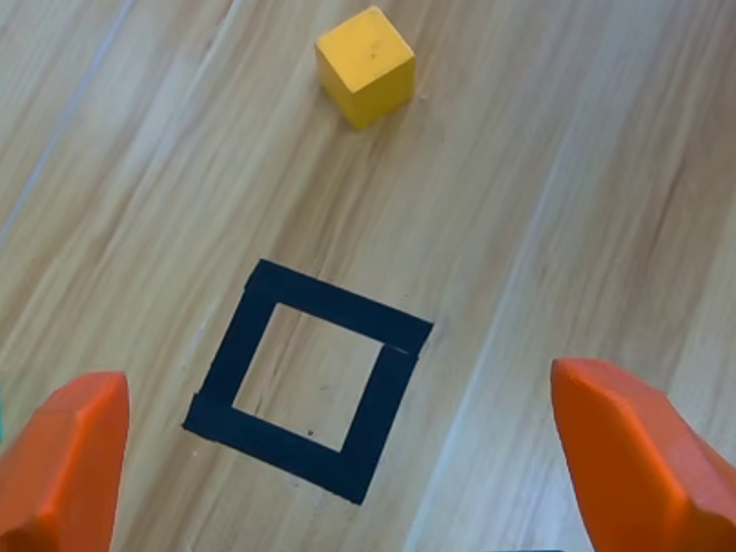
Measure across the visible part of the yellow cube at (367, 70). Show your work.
True size: about 5.4 cm
Endpoints: (340, 24), (392, 110)
Size in pixels = sqrt((392 - 340)^2 + (110 - 24)^2) = 100 px
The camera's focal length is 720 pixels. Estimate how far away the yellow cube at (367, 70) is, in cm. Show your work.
Distance = focal length * true size / size in pixels = 720 * 5.4 / 100 = 38.9 cm
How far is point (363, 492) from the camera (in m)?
0.360
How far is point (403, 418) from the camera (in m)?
0.367
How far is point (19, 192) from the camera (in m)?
0.433
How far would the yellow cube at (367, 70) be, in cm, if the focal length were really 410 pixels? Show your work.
Distance = focal length * true size / size in pixels = 410 * 5.4 / 100 = 22.1 cm
